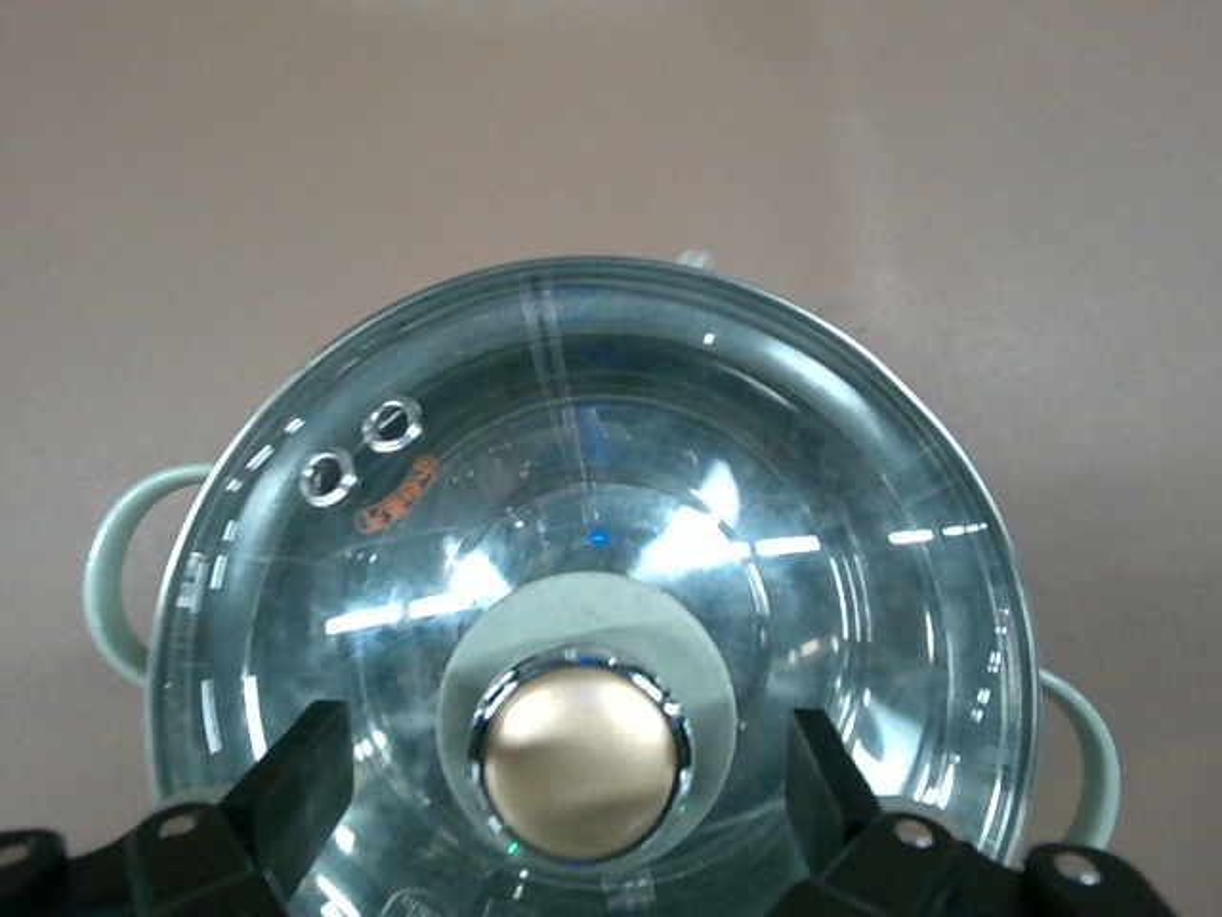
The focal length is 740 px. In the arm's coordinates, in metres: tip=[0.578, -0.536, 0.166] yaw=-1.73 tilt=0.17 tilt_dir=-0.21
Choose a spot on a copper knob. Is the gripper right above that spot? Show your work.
Copper knob: at (583, 749)
Spot straight below the gripper: (570, 746)
Offset right in the image ≈ 0.005 m
Offset up in the image ≈ 0.007 m
Image right, in the arm's axes = (cos(yaw), sin(yaw)) = (cos(-1.73), sin(-1.73)) = (-0.159, -0.987)
Image up, in the arm's axes = (-sin(yaw), cos(yaw)) = (0.987, -0.159)
Move = offset right * image right + offset up * image up = 0.005 * (-0.159, -0.987) + 0.007 * (0.987, -0.159) = (0.006, -0.006) m
Goal = tip + move = (0.578, -0.536) + (0.006, -0.006) = (0.584, -0.542) m
Distance to move = sqrt(0.006^2 + (-0.006)^2) = 0.008 m
Lined up (within 0.02 m)? 0.008 < 0.02, so yes
